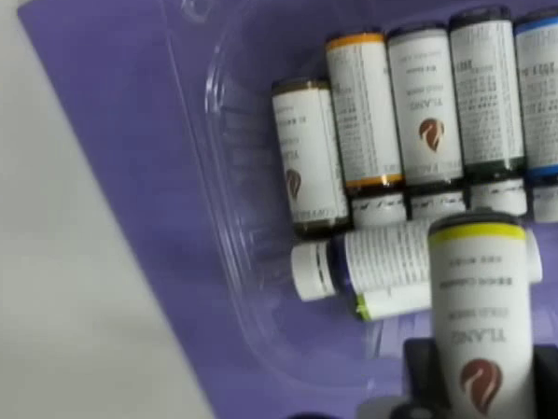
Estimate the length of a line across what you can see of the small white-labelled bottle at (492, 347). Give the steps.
Physical size ≈ 2.3 cm
Endpoints: (436, 350), (532, 346)
Size in pixels = √((532 - 436)² + (350 - 346)²) = 96 px
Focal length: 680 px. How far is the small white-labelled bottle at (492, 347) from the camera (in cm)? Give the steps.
Depth = focal length × physical size / size in pixels = 680 × 2.3 / 96 = 16.3 cm
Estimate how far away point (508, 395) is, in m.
0.156
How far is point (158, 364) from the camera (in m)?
0.322
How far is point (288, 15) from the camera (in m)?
0.284
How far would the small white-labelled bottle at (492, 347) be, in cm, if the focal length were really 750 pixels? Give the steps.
Depth = focal length × physical size / size in pixels = 750 × 2.3 / 96 = 18.0 cm
